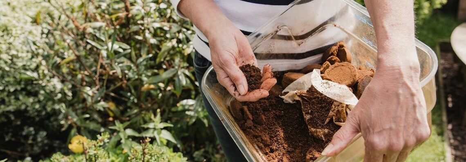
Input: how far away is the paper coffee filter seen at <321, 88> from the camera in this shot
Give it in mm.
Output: about 935 mm
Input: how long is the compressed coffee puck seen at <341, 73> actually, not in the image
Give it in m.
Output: about 0.055 m
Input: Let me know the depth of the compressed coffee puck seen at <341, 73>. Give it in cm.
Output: about 96.0 cm
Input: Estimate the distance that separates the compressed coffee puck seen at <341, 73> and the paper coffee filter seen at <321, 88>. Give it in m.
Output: about 0.050 m
